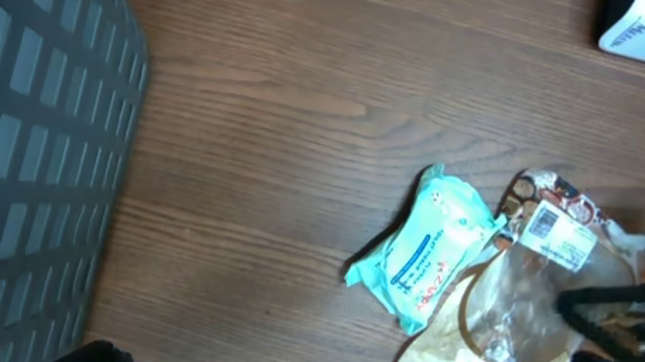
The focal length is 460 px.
For this image, determine the depth of pixel (33, 101).
Answer:
About 9in.
For this image, determine the depth of pixel (171, 202).
Answer:
About 15in.
For this image, determine the depth of pixel (376, 190).
Answer:
About 15in.
For this image, determine the depth of pixel (142, 256).
Answer:
About 15in.
For this image, determine the depth of pixel (150, 95).
Answer:
About 15in.
For this image, determine the depth of pixel (136, 105).
Answer:
About 15in.
Pixel (43, 292) is how far from the camera?
Answer:
Somewhere near 11in.
Now find how far pixel (43, 292) is from pixel (136, 105).
Answer:
The distance is about 6in.
